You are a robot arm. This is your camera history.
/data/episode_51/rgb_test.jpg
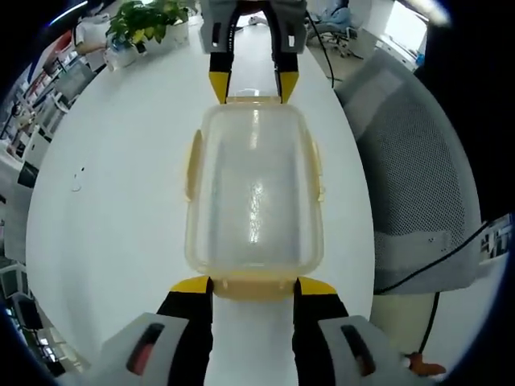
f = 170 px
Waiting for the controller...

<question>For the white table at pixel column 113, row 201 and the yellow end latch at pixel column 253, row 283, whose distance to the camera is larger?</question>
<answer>the white table</answer>
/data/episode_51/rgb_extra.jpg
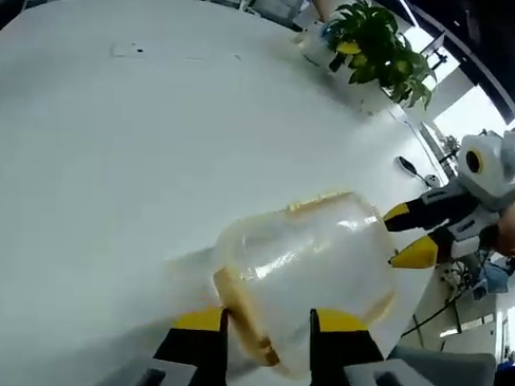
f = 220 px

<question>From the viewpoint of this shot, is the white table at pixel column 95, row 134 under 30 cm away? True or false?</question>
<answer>true</answer>
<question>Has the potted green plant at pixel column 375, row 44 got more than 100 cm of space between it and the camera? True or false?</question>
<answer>false</answer>
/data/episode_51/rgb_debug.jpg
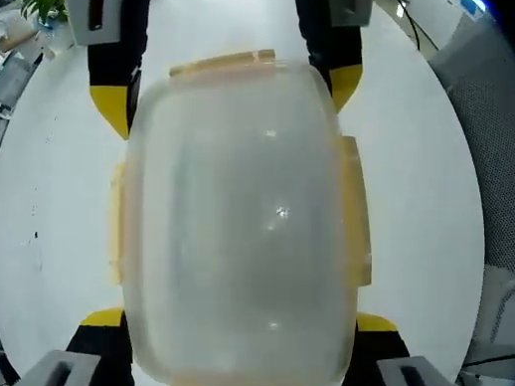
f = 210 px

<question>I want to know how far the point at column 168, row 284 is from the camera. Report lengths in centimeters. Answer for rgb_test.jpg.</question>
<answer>about 18.7 cm</answer>
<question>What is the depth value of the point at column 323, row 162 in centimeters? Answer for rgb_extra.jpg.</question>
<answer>about 35.6 cm</answer>
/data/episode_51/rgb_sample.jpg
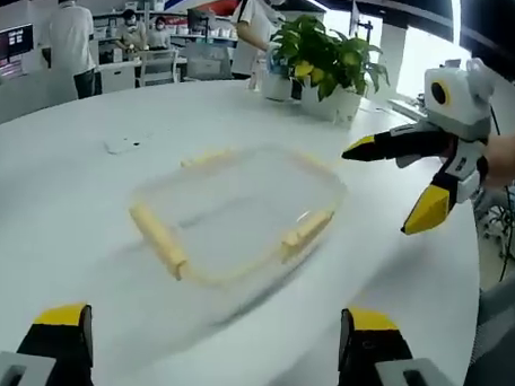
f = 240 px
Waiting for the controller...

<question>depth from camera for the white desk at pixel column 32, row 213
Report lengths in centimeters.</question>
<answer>about 19.8 cm</answer>
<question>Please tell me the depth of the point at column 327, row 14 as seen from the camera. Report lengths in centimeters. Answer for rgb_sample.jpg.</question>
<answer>about 422.6 cm</answer>
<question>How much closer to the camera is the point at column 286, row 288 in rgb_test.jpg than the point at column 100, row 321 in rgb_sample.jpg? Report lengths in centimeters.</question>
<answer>2.9 cm</answer>
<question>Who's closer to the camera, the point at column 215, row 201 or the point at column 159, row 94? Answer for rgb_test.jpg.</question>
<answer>the point at column 215, row 201</answer>
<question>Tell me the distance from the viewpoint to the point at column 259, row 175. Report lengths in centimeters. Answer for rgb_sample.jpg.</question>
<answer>about 35.6 cm</answer>
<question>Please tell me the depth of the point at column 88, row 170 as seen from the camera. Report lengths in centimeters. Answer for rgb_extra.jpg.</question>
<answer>about 17.2 cm</answer>
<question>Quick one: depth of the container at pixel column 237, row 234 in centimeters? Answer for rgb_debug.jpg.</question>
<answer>about 11.9 cm</answer>
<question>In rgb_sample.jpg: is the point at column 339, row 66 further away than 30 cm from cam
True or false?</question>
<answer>true</answer>
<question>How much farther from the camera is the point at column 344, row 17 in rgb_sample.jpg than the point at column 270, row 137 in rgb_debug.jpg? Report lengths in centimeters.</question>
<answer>381.9 cm</answer>
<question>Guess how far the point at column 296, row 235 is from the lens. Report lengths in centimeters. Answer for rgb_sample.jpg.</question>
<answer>about 15.2 cm</answer>
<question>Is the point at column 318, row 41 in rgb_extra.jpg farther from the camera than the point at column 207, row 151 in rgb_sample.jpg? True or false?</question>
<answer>true</answer>
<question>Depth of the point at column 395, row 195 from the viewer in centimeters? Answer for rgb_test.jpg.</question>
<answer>about 20.8 cm</answer>
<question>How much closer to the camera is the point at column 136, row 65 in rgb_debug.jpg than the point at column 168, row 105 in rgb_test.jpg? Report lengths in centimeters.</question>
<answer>22.4 cm</answer>
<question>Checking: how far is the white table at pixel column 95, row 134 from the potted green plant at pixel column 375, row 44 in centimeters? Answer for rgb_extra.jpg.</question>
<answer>about 62.8 cm</answer>
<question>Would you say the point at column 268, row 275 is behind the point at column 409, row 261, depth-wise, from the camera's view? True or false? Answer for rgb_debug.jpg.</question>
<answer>false</answer>
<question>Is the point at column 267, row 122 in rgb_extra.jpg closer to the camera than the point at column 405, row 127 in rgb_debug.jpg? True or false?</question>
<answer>false</answer>
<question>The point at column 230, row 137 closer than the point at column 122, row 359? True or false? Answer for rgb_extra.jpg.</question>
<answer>false</answer>
